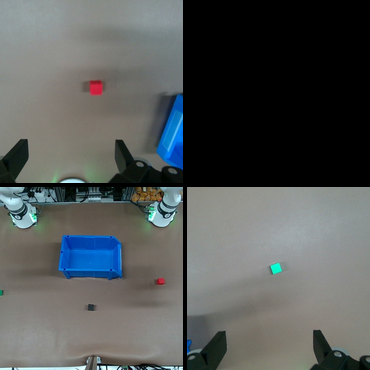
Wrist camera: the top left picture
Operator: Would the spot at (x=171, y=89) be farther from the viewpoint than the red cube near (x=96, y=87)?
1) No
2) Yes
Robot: 2
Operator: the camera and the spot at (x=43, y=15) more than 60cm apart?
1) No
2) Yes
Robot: 1
